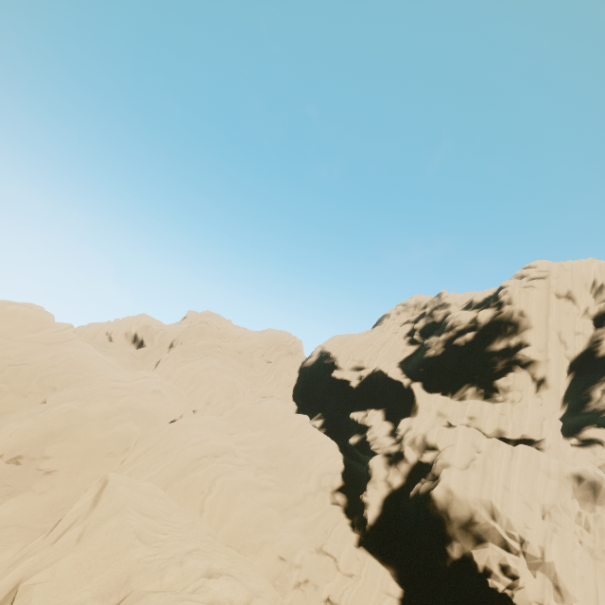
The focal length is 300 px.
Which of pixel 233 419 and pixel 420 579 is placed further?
pixel 233 419

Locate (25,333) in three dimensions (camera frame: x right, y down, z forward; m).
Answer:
(-27.22, 3.02, 29.78)

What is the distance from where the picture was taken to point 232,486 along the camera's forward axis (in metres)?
23.7

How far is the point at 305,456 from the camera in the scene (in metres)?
31.9

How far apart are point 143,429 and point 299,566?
16.6 m

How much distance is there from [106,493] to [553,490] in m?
27.5

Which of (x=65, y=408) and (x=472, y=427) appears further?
(x=472, y=427)

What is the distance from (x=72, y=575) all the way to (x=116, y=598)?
3.18ft

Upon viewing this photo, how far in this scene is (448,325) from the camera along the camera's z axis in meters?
34.5

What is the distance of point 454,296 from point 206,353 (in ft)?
121

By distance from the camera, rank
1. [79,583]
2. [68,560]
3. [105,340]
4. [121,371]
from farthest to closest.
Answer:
[105,340] → [121,371] → [68,560] → [79,583]

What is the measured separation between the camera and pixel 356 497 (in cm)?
2877

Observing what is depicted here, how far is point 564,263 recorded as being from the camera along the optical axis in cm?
3100

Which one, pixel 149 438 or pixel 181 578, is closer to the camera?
pixel 181 578

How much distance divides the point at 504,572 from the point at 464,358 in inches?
666

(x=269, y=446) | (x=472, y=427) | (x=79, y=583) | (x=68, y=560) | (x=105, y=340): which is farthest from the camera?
(x=105, y=340)

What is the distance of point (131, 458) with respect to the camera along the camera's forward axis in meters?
24.6

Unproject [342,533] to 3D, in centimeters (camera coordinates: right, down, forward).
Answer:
(340, 1953, 2556)

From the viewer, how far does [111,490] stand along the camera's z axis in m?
7.13

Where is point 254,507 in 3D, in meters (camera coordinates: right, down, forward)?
(-3.85, 16.51, 24.41)

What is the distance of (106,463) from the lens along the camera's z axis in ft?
76.5

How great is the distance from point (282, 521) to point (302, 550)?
306cm

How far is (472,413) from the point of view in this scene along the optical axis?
1083 inches
